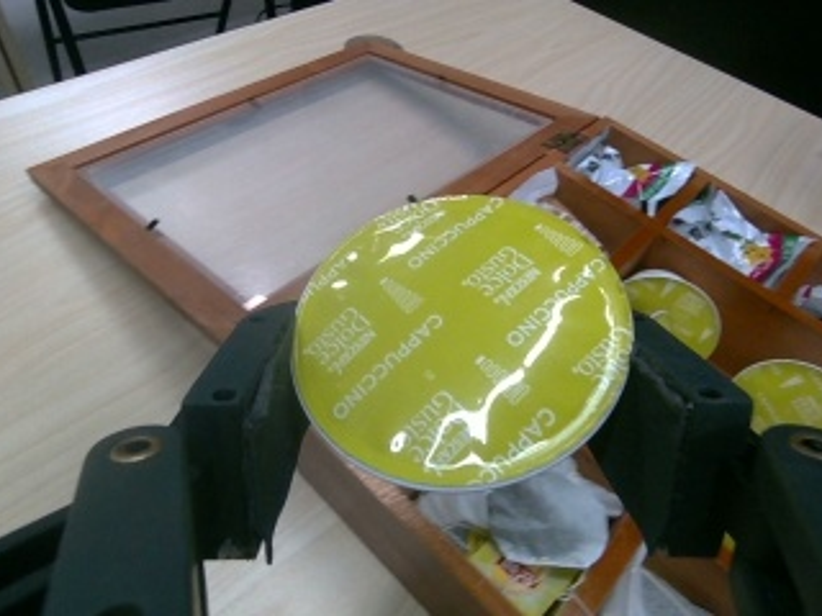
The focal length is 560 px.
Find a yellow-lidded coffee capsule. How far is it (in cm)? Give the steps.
Pixel: (466, 334)
Edges: (296, 342), (630, 342)
Apparent size = 630 − 296 = 334 px
Actual size ≈ 5.3 cm
Depth = focal length × actual size / apparent size = 560 × 5.3 / 334 = 8.9 cm
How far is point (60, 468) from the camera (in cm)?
21.4
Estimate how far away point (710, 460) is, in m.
0.071
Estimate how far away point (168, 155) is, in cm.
32.4
